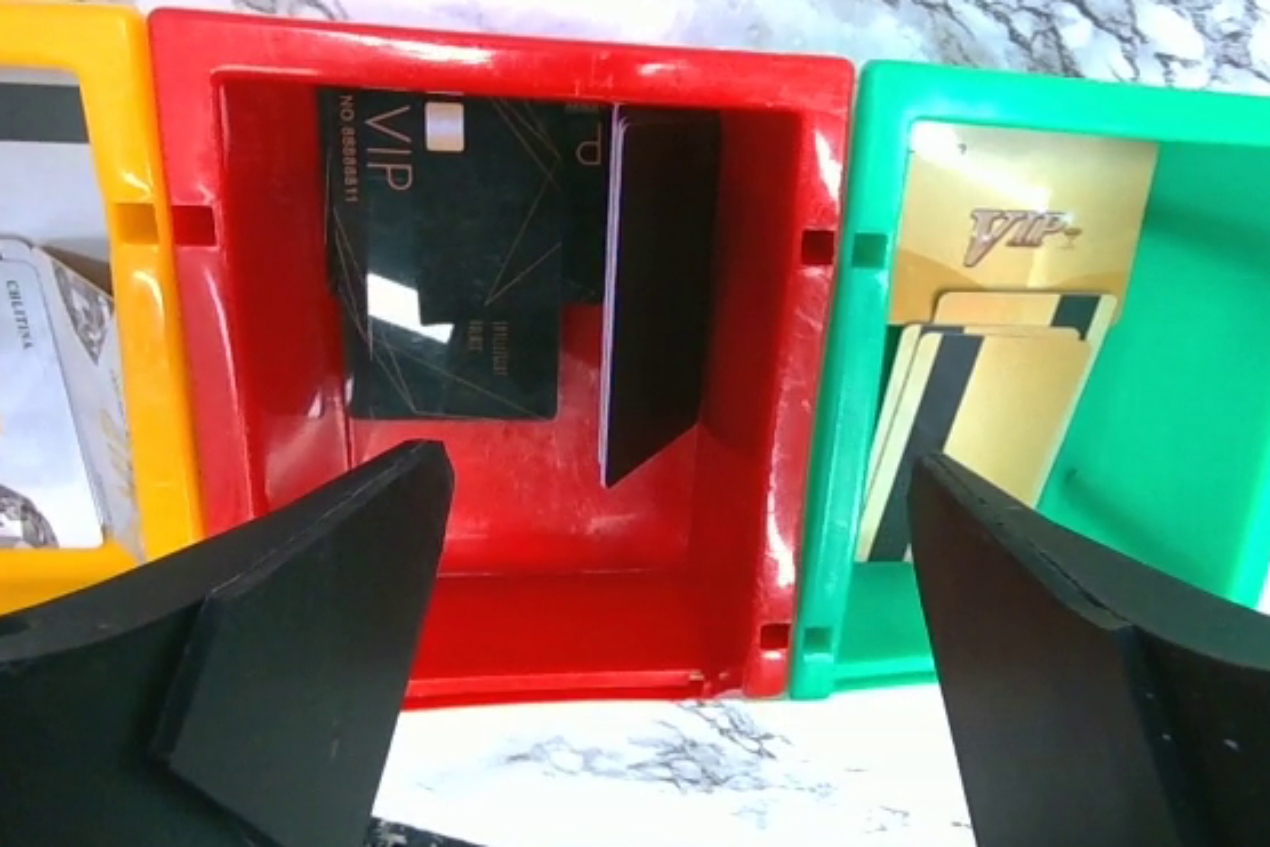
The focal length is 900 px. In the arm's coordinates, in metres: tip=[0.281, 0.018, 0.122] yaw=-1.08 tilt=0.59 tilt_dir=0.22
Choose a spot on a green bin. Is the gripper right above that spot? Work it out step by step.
Green bin: at (1186, 437)
Spot straight below the gripper: (633, 365)
Error right in the picture ≈ 0.145 m
Error up in the picture ≈ -0.028 m
Picture right, in the arm's axes = (cos(yaw), sin(yaw)) = (cos(-1.08), sin(-1.08)) = (0.471, -0.882)
Picture up, in the arm's axes = (-sin(yaw), cos(yaw)) = (0.882, 0.471)
Move = error right · picture right + error up · picture up = 0.145 · (0.471, -0.882) + (-0.028) · (0.882, 0.471) = (0.044, -0.141) m
New position = tip + move = (0.281, 0.018) + (0.044, -0.141) = (0.325, -0.123) m
Length of the move = √(0.044² + (-0.141)²) = 0.148 m
Lined up (within 0.02 m)? 0.148 ≥ 0.02, so no
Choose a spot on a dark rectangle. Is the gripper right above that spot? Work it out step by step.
Dark rectangle: at (7, 110)
Spot straight below the gripper: (633, 365)
Error right in the picture ≈ -0.135 m
Error up in the picture ≈ 0.057 m
Picture right, in the arm's axes = (cos(yaw), sin(yaw)) = (cos(-1.08), sin(-1.08)) = (0.471, -0.882)
Picture up, in the arm's axes = (-sin(yaw), cos(yaw)) = (0.882, 0.471)
Move = error right · picture right + error up · picture up = -0.135 · (0.471, -0.882) + 0.057 · (0.882, 0.471) = (-0.013, 0.146) m
New position = tip + move = (0.281, 0.018) + (-0.013, 0.146) = (0.268, 0.164) m
Length of the move = √((-0.013)² + 0.146²) = 0.147 m
Lined up (within 0.02 m)? 0.147 ≥ 0.02, so no
